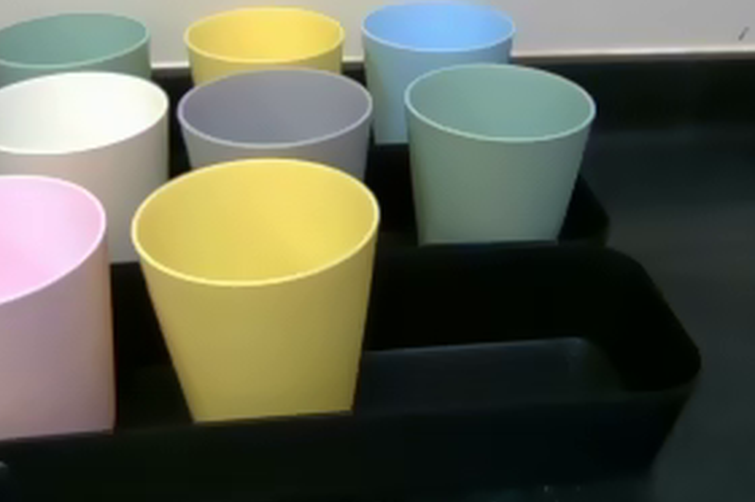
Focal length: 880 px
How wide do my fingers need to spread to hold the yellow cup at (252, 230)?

6.3 cm

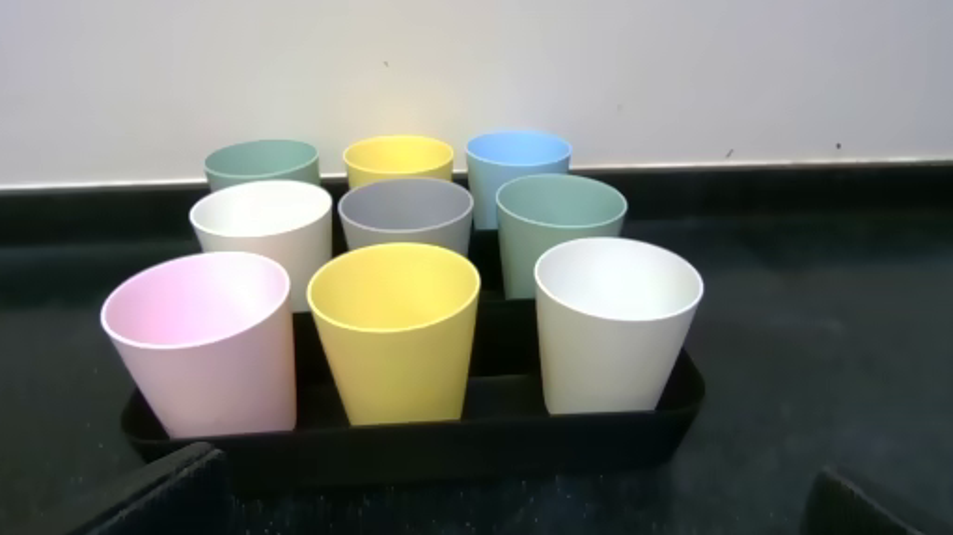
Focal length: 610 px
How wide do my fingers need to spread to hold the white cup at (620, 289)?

6.6 cm

